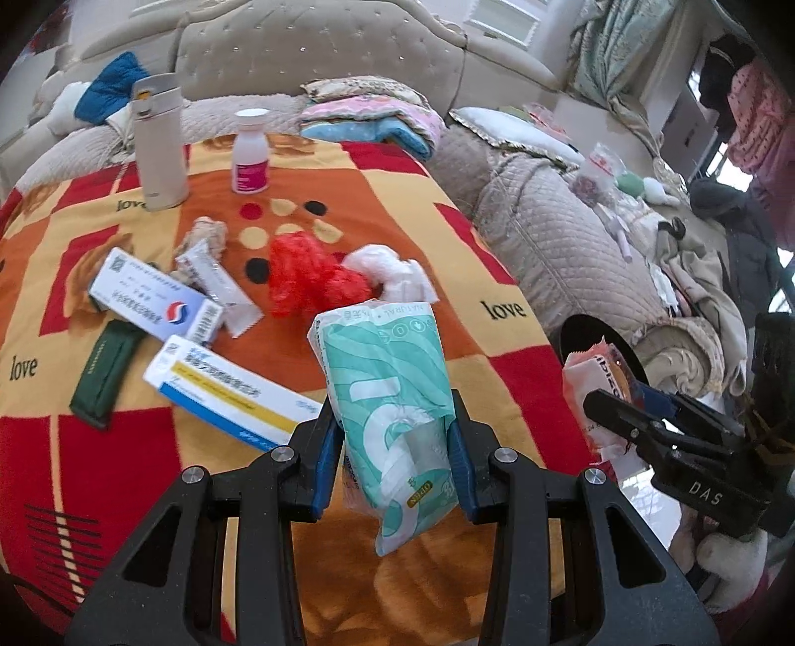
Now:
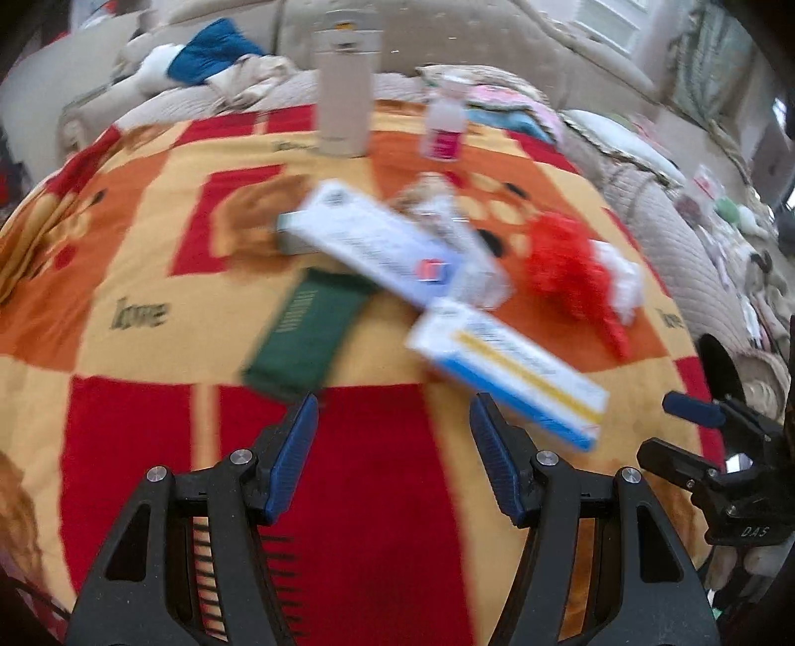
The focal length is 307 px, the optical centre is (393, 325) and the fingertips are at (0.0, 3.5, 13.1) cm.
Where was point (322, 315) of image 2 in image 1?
[109, 358]
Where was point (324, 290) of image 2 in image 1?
[112, 339]
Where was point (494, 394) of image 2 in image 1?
[201, 413]
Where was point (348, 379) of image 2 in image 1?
[128, 405]
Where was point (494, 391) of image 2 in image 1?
[201, 411]
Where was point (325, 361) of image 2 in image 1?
[113, 392]
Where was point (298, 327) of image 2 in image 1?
[93, 369]
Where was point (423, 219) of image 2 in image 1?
[183, 266]
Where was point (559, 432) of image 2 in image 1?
[260, 444]
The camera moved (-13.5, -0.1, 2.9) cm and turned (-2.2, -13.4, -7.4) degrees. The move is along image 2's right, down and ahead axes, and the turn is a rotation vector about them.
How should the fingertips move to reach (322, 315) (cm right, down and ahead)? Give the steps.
In image 1: (109, 358)
Lens distortion: too large to triangulate
Estimated depth ≈ 17.6 cm
Right of the camera = (x − centre x) × depth ÷ focal length = (322 − 393) × 17.6 ÷ 307 = -4.1 cm
Down from the camera = (y − centre y) × depth ÷ focal length = (315 − 325) × 17.6 ÷ 307 = -0.6 cm
From the fingertips = (right, down, depth) − fingertips = (-4.1, -0.6, 17.6) − (0.0, 3.5, 13.1) = (-4.1, -4.1, 4.5) cm
If I closed now, would that point be between the fingertips? no
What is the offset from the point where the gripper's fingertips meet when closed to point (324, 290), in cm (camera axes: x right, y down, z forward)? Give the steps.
In image 1: (112, 339)
Lens distortion: too large to triangulate
Estimated depth ≈ 18.6 cm
Right of the camera = (x − centre x) × depth ÷ focal length = (324 − 393) × 18.6 ÷ 307 = -4.2 cm
Down from the camera = (y − centre y) × depth ÷ focal length = (290 − 325) × 18.6 ÷ 307 = -2.1 cm
From the fingertips = (right, down, depth) − fingertips = (-4.2, -2.1, 18.6) − (0.0, 3.5, 13.1) = (-4.2, -5.6, 5.5) cm
If I closed now, would that point be between the fingertips? no
